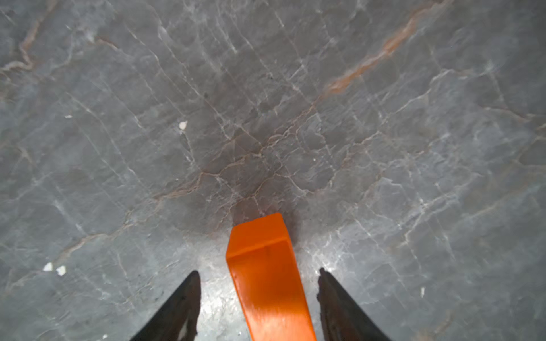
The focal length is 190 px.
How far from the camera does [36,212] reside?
0.107m

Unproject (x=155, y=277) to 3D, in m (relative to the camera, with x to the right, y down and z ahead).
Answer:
(-0.065, 0.060, 0.116)

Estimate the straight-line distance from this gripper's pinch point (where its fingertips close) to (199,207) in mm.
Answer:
51

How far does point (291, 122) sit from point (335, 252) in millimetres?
79

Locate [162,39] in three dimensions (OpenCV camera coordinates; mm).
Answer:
(-52, -63, 98)

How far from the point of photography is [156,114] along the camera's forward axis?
0.103m

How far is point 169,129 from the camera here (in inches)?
4.10

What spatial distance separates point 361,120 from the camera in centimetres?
10.8

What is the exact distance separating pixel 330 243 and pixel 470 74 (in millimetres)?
120

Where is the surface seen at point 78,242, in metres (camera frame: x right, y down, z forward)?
(-0.107, 0.039, 0.111)

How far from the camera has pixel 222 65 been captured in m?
0.101

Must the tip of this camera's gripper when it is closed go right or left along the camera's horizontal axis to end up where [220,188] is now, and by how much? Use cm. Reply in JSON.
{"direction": "left", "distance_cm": 2.5}

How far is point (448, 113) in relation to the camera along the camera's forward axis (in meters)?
0.110

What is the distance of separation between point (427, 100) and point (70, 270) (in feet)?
0.744

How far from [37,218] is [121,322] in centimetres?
7.5

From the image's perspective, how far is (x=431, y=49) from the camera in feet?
0.343

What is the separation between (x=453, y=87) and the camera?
108mm

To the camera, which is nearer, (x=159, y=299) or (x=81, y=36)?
(x=81, y=36)

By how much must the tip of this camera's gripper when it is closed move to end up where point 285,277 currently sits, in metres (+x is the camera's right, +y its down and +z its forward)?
(0.009, -0.006, -0.009)

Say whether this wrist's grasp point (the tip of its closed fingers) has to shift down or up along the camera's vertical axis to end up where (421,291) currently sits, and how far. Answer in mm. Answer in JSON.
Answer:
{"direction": "down", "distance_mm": 23}

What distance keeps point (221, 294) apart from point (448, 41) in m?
0.188

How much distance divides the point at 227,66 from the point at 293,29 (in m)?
0.039

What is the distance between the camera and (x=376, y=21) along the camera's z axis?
10.1 centimetres

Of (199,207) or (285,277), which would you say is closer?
(285,277)

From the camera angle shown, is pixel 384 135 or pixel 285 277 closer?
pixel 285 277
